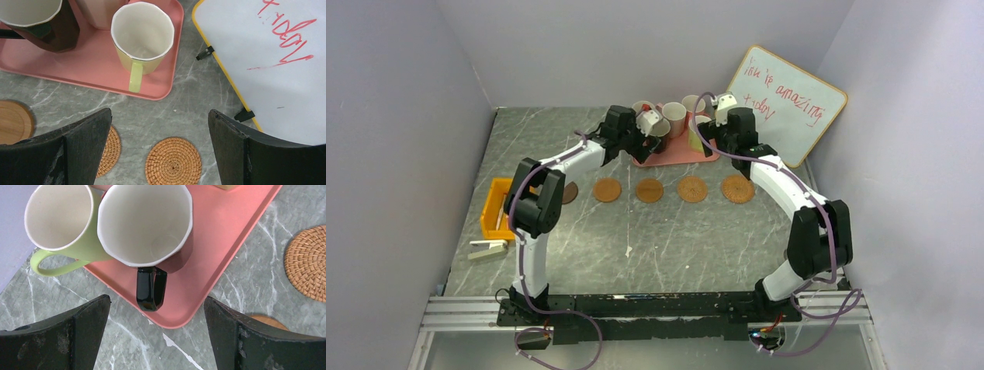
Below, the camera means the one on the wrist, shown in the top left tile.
forward gap from fingertips along the approach axis to the pale green mug seen at column 142, row 38 = 0.179 m.
the pale green mug seen at column 142, row 38 side relative to gripper (left/right) = Left.
